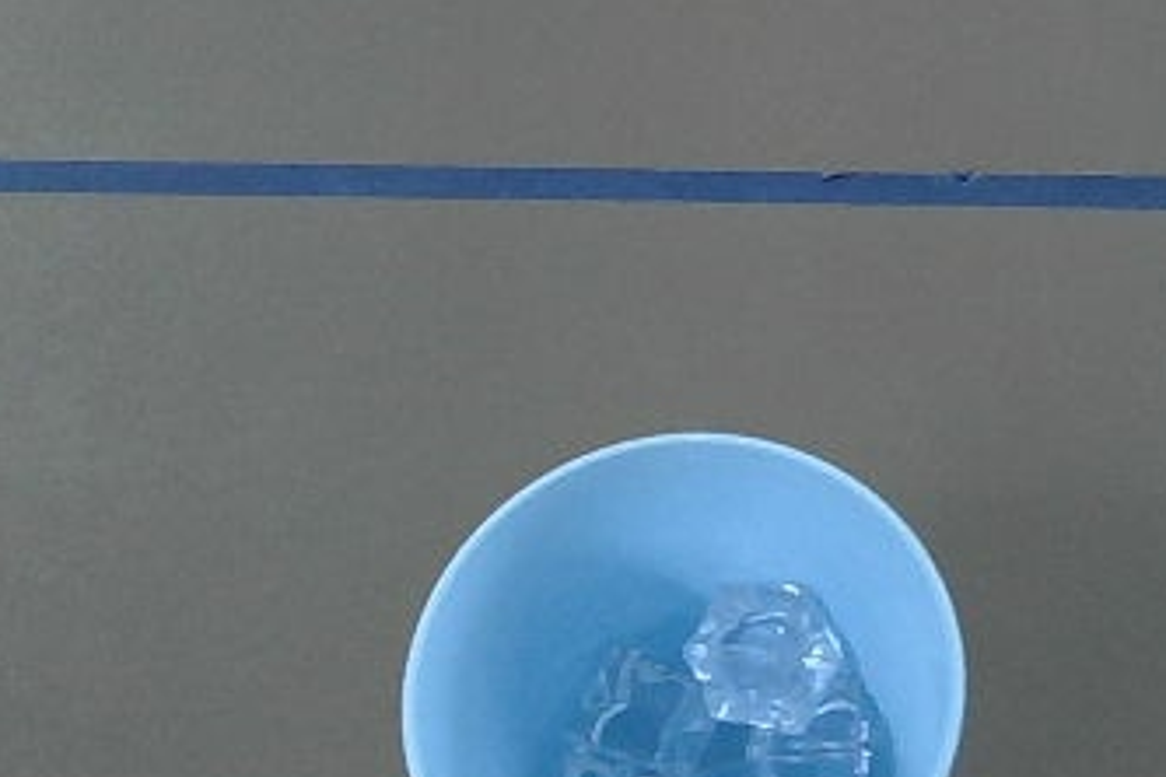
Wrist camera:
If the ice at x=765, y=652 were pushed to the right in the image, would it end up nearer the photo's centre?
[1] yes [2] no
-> 2
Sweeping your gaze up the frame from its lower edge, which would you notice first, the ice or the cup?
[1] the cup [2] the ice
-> 2
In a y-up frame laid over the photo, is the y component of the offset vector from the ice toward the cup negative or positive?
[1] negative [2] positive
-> 2
